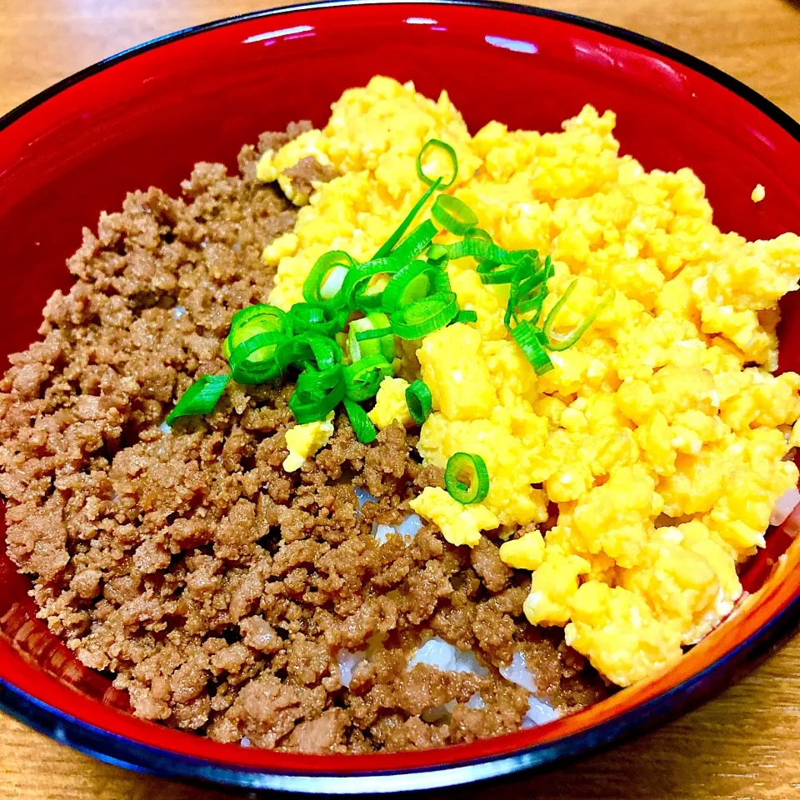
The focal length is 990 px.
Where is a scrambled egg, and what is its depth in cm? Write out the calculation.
Position in the image: (454, 516)
Edges: (414, 497), (490, 530)
Span in the image = sqrt((490 - 414)**2 + (530 - 497)**2) = 83 px
True span ~ 1.4 cm
Depth = focal length * true span / span in the image = 990 * 1.4 / 83 = 16.7 cm
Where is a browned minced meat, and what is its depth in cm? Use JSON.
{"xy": [308, 174], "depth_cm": 20.4}
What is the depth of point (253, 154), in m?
0.216
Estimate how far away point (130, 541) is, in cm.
16.9
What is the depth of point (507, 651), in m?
0.160
